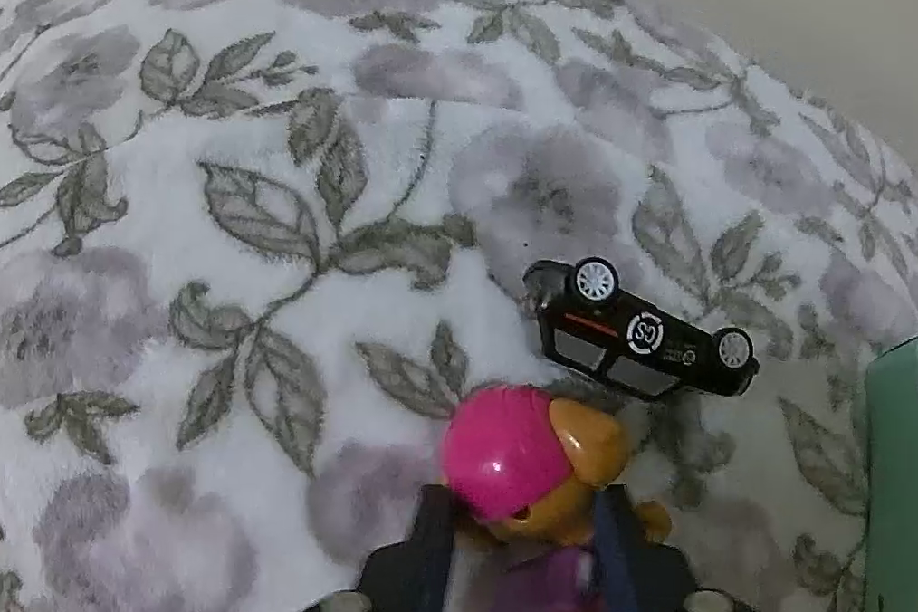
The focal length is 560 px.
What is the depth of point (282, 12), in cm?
19.2
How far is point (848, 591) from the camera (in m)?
0.17
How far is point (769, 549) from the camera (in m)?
0.17
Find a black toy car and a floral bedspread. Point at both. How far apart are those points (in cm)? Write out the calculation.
Black toy car: at (599, 328), depth: about 14.2 cm
Floral bedspread: at (176, 205), depth: about 14.9 cm
Gap in the image plane: about 13.6 cm
Depth gap = 14.9 - 14.2 = 0.7 cm
Total distance = sqrt(gap in the image plane^2 + depth gap^2) = sqrt(13.6^2 + 0.7^2) = 13.6 cm
